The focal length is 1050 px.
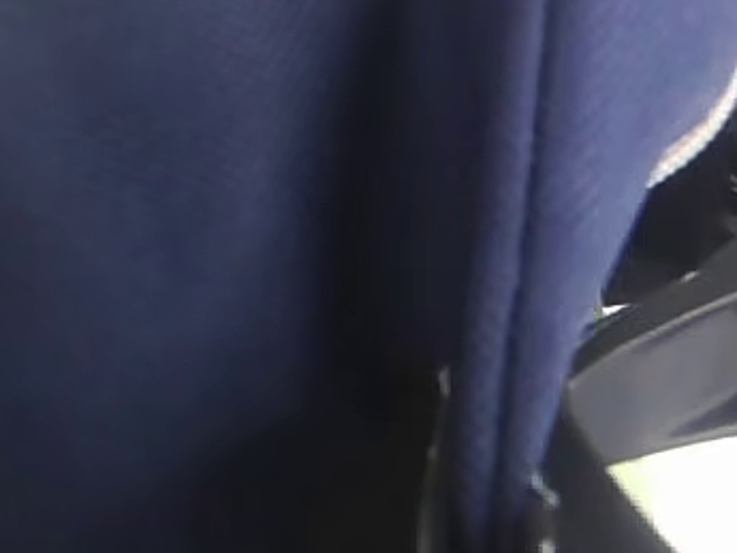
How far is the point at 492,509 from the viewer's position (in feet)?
0.313

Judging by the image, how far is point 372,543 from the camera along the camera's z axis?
3.30 inches

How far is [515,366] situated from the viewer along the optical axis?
0.308ft

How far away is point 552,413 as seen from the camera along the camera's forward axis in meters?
0.096

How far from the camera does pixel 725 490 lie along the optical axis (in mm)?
624

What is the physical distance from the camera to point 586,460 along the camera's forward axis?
0.096 meters

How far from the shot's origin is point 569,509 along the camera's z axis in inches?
3.45

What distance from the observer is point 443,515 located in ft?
0.293
